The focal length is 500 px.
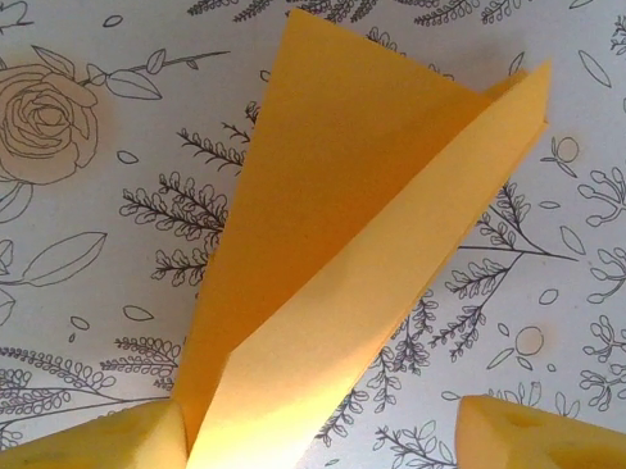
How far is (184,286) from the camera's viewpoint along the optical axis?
0.12 m

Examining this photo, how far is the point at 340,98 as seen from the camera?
0.12 meters

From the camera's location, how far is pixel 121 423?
3.20 inches

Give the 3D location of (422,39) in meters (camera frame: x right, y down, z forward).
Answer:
(0.028, -0.049, 0.125)

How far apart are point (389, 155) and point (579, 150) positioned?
58mm

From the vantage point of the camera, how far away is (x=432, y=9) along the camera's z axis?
124 mm

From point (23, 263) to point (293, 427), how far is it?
0.240 feet

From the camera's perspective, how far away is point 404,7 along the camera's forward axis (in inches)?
4.84

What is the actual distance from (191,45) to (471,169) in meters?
0.07

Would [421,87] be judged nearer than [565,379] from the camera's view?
Yes

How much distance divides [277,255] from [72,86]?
5.9 centimetres

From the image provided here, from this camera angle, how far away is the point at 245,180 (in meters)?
0.12

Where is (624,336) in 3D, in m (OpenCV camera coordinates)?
(0.094, 0.031, 0.149)

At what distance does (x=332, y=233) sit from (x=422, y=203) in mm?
23

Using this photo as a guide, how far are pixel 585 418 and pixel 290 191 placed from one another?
0.376ft

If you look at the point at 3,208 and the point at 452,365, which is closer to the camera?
the point at 3,208

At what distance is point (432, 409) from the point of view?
0.458 feet

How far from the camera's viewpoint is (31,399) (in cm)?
11.8

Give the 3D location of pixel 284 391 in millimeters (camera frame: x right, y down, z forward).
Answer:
(-7, 36, 116)

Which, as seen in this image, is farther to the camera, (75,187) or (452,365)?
(452,365)

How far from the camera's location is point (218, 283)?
11.7 cm
